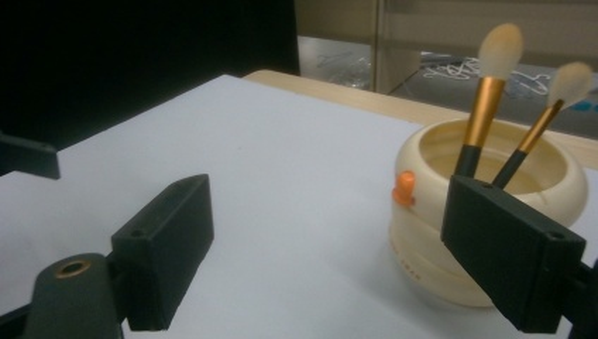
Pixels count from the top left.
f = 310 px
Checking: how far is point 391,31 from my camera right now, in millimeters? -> 1431mm
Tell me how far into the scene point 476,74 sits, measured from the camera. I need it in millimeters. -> 1794mm
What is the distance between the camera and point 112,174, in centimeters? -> 38.2cm
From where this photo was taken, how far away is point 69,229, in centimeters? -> 31.3cm
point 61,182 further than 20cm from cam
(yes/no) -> yes
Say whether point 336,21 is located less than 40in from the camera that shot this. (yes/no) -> no
